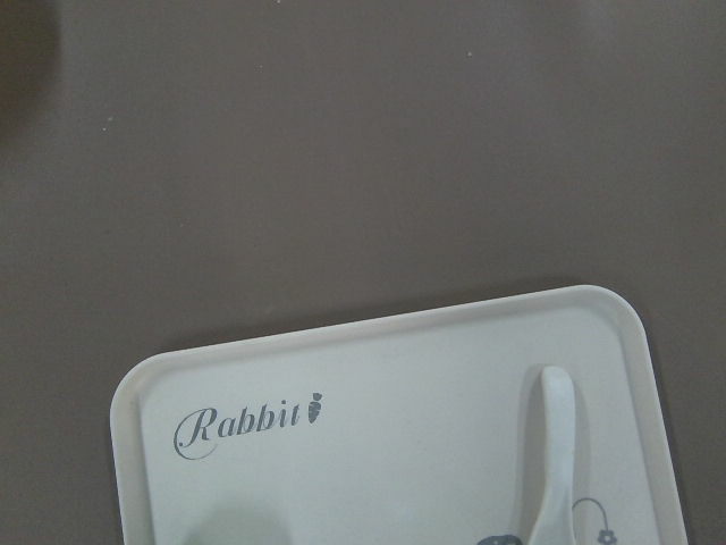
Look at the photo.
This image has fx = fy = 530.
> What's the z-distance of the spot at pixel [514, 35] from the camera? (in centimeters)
approx. 33.3 cm
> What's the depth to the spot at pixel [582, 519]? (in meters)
approx. 0.302 m
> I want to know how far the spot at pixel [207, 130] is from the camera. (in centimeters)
approx. 32.2 cm
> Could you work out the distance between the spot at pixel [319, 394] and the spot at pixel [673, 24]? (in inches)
approx. 12.7 in
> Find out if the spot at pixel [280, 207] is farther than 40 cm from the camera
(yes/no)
no
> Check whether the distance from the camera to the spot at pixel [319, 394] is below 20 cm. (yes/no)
no
